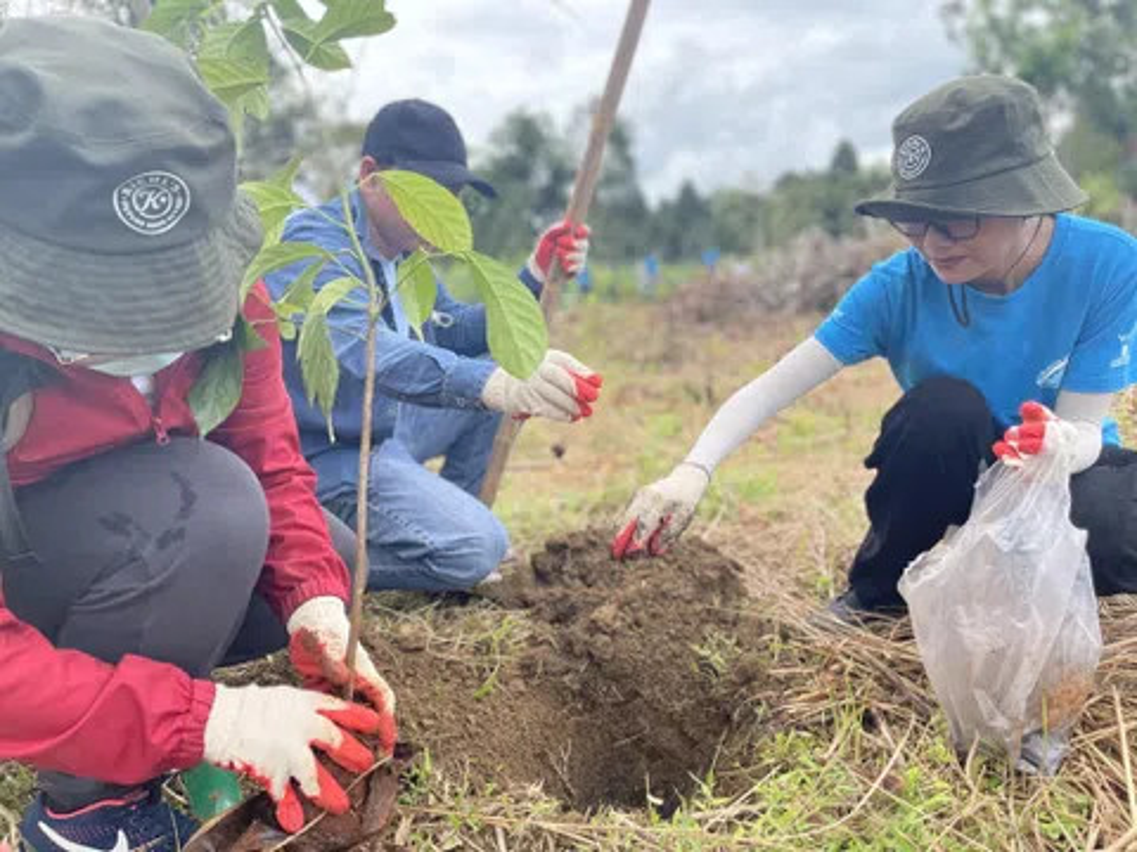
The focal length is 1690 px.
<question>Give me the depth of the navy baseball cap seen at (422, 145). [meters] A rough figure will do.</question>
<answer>About 2.81 m.</answer>
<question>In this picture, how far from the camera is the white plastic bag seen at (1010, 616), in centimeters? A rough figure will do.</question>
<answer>About 213 cm.</answer>
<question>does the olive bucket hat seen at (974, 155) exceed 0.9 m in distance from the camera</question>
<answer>Yes.</answer>
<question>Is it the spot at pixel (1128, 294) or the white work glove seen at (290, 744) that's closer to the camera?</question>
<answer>The white work glove seen at (290, 744).</answer>
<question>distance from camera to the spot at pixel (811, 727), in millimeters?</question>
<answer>About 2348 mm.</answer>
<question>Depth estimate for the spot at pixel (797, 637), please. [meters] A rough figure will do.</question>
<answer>About 2.57 m.</answer>
